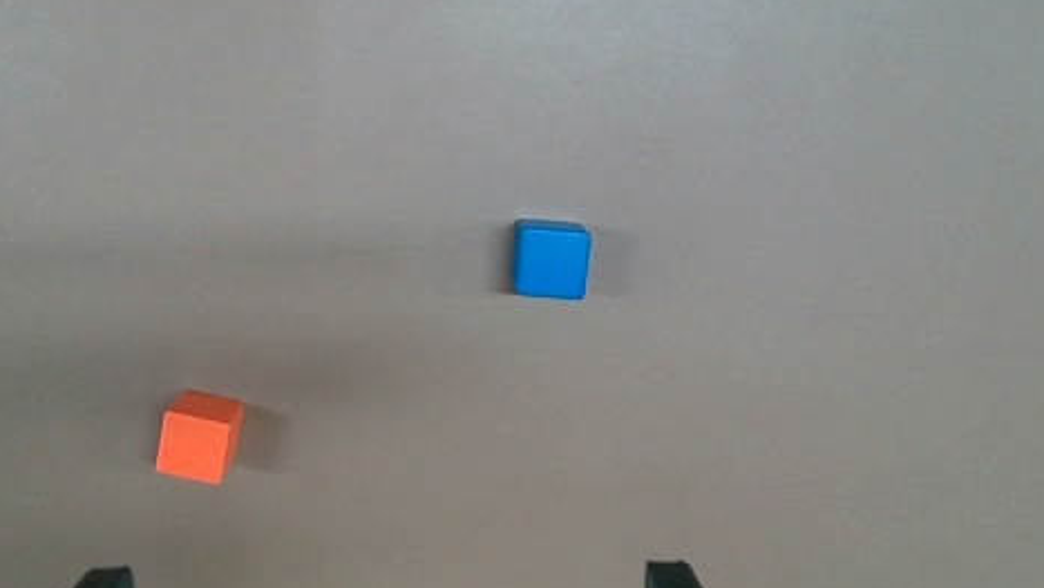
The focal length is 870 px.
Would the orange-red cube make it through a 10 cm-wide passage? Yes.
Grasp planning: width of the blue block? 5.2 cm.
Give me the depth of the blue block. 61.4 cm.
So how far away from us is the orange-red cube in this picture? 64.1 cm.
